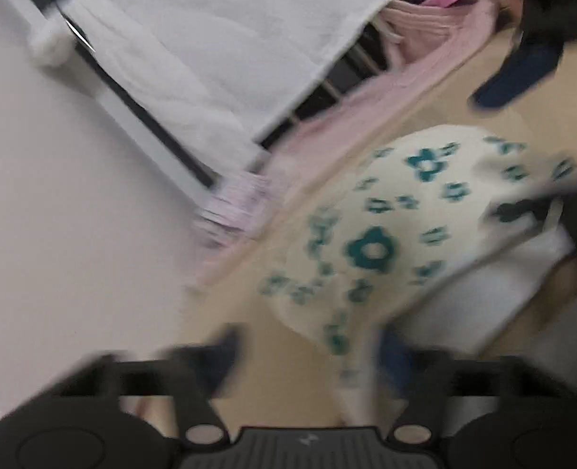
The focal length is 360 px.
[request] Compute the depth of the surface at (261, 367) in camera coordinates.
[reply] The camera is separated from the surface at (261, 367) by 318 mm.
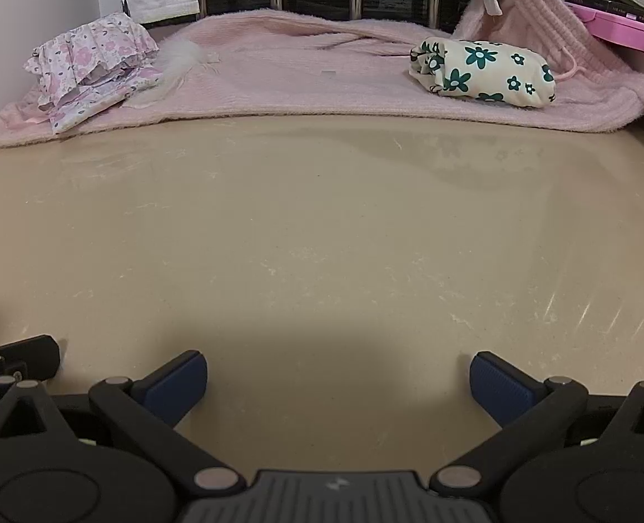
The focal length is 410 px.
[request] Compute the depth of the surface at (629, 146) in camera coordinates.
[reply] The camera is separated from the surface at (629, 146) by 353 mm.
